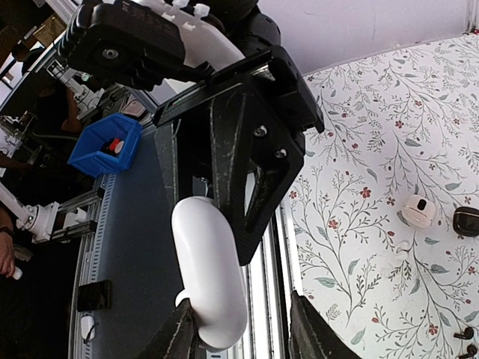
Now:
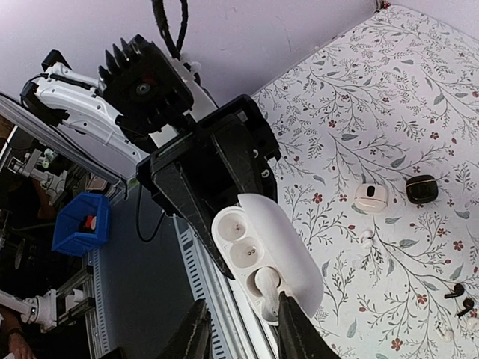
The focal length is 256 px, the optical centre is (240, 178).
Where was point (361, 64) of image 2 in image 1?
[441, 78]
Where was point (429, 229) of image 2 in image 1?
[462, 263]
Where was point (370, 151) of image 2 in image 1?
[429, 165]
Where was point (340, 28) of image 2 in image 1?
[425, 36]
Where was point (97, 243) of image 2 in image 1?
[117, 168]
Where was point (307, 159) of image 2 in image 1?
[365, 150]
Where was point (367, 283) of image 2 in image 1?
[388, 295]
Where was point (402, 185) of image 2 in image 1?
[450, 210]
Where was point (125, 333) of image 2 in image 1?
[118, 268]
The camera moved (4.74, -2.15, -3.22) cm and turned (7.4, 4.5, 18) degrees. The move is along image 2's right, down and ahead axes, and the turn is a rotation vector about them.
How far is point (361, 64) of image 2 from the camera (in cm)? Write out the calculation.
In image 1: (441, 78)
Lens distortion: too large to triangulate
Depth by eye ≈ 51.7 cm
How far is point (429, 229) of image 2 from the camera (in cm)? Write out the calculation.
In image 1: (462, 263)
Lens distortion: too large to triangulate
Depth by eye ≈ 30.9 cm
